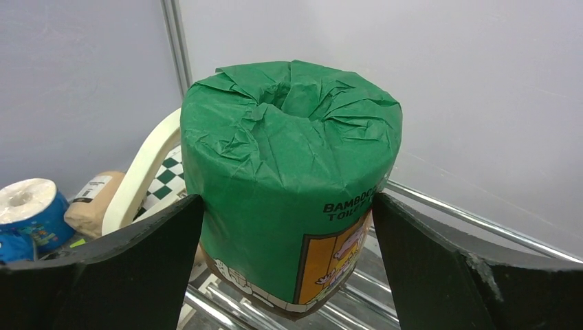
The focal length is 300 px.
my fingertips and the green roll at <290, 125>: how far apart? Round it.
0.04 m away.
